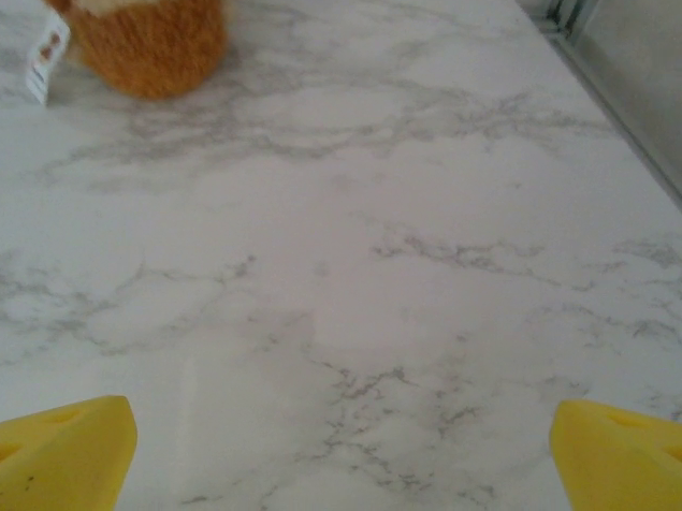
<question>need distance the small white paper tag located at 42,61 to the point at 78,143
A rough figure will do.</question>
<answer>6 cm</answer>
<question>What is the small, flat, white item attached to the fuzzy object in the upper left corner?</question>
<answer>A tag</answer>
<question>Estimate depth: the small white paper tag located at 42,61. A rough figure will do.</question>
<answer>27 cm</answer>
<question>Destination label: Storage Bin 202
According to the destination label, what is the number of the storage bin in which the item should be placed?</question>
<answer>The item should be placed in storage bin 202.</answer>
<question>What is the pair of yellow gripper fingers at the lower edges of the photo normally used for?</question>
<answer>They are normally used for grasping and holding objects.</answer>
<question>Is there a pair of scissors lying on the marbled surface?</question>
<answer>No, there is not.</answer>
